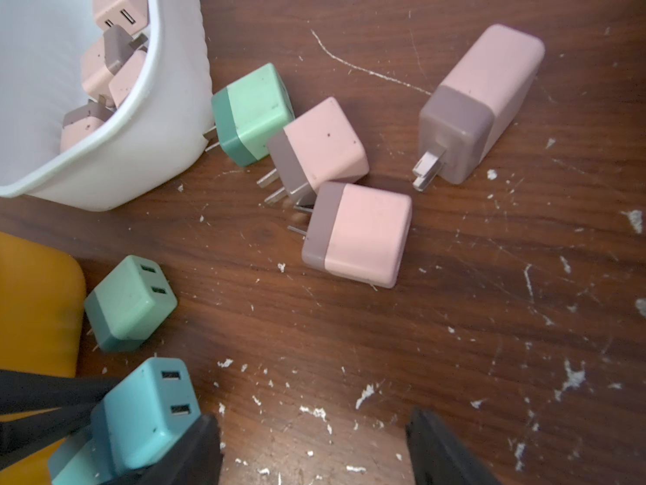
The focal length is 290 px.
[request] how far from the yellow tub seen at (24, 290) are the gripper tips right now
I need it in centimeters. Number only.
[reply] 20.9
